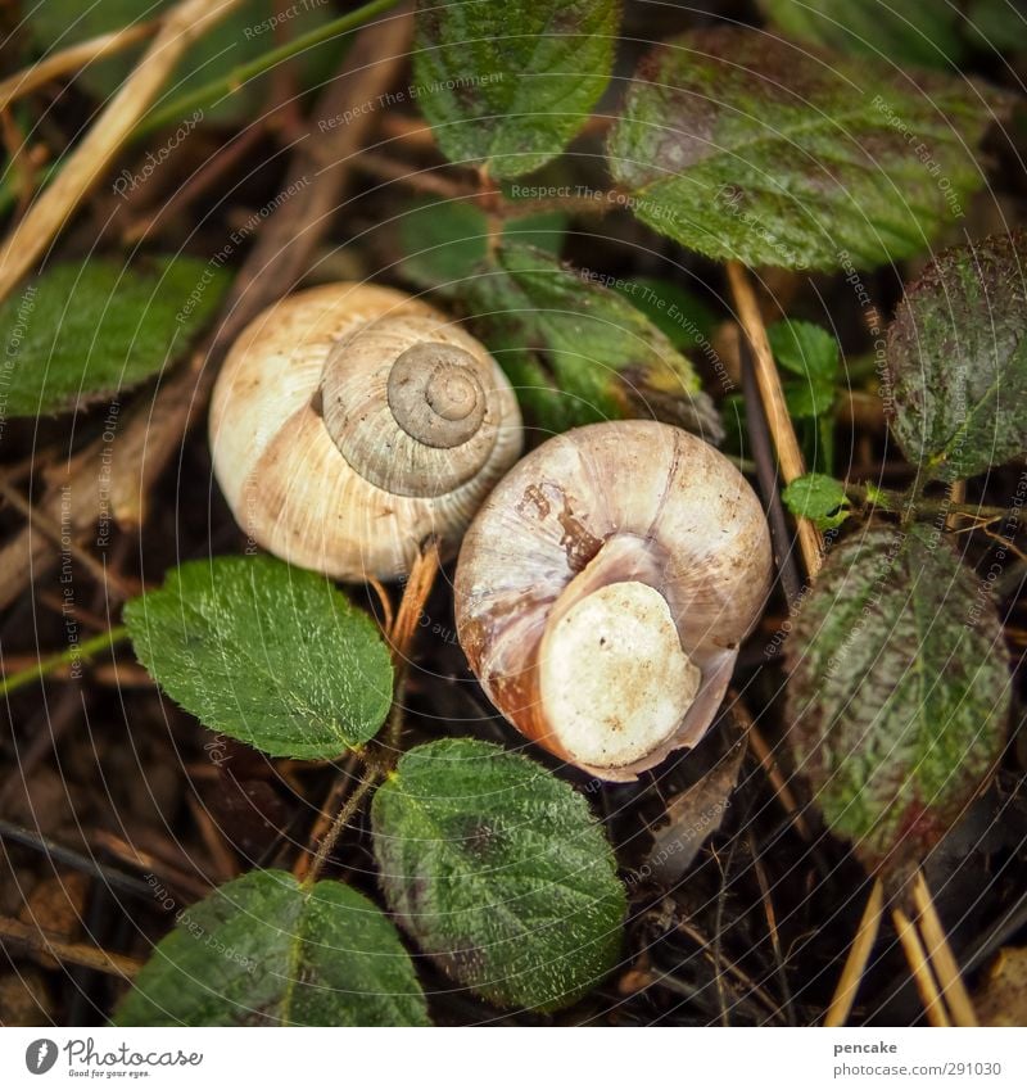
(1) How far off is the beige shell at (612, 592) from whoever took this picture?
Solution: 6.3 in.
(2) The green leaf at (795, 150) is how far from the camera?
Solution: 7.0 in.
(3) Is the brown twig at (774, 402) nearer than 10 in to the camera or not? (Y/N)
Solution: Y.
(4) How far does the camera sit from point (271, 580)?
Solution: 6.8 in.
